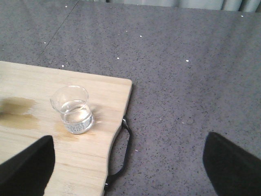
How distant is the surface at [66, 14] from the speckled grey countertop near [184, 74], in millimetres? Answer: 383mm
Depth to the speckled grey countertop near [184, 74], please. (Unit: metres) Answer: 0.416m
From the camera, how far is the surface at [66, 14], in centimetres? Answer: 57.4cm
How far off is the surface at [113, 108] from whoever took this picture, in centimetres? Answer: 33.7cm
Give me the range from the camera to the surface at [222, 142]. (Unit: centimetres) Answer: 10.1cm
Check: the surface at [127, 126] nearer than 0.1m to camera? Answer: No
